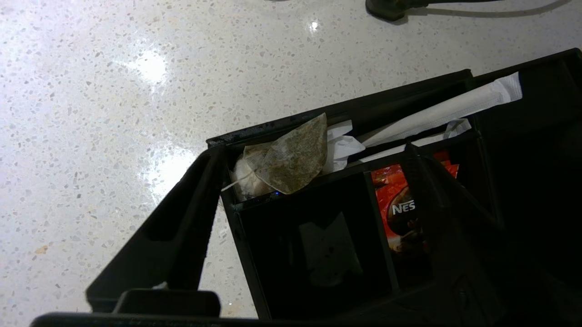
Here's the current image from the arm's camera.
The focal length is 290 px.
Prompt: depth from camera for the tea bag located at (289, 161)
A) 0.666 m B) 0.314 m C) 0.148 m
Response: C) 0.148 m

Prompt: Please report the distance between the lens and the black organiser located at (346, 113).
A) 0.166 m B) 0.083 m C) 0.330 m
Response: A) 0.166 m

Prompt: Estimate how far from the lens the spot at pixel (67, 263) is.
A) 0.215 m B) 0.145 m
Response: A) 0.215 m

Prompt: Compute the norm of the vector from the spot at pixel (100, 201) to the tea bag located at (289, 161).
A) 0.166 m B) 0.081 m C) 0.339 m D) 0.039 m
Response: A) 0.166 m

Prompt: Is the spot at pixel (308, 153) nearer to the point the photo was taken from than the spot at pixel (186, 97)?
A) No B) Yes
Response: B) Yes

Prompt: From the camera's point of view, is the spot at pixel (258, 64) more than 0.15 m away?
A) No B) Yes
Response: B) Yes

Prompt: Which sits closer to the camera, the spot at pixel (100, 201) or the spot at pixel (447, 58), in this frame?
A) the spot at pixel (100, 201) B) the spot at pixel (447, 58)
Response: A) the spot at pixel (100, 201)

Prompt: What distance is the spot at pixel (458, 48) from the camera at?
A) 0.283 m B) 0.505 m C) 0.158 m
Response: A) 0.283 m

